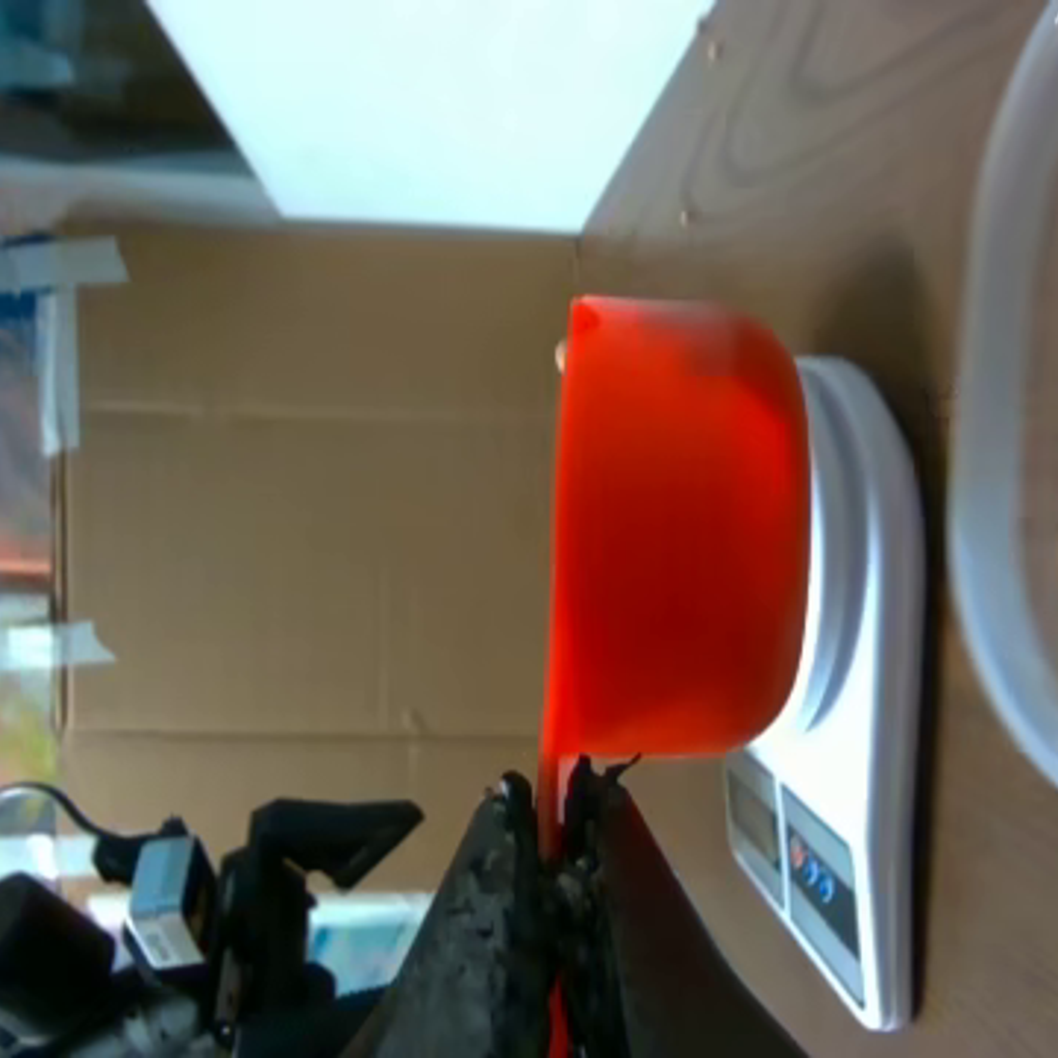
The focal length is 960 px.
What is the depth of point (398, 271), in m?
1.124
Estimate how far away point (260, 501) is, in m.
1.125
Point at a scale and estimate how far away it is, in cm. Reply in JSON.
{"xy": [821, 780], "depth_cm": 32.9}
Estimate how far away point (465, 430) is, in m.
1.137
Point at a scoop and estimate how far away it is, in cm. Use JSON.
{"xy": [686, 468], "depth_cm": 9.7}
